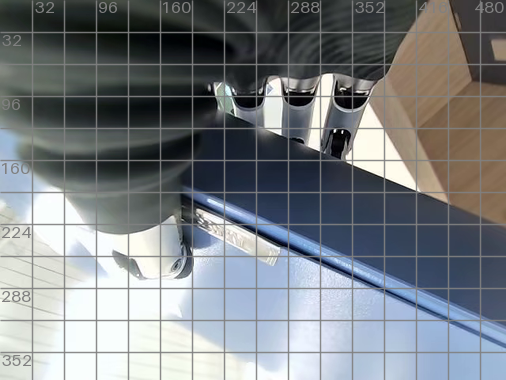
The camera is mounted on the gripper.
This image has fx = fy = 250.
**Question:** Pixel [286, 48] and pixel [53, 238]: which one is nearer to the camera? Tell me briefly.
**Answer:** That's pixel [286, 48].

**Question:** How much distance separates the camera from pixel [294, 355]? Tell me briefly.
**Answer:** 16.1 cm from the camera.

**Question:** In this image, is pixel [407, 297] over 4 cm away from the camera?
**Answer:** Yes.

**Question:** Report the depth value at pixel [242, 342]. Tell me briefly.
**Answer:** That's 18.7 cm.

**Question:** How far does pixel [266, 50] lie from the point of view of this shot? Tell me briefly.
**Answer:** 7.6 cm, roughly.

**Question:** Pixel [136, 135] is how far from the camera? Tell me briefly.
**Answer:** I'd say 5.5 cm.

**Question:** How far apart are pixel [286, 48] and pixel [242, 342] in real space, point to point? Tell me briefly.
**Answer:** About 18.7 cm apart.

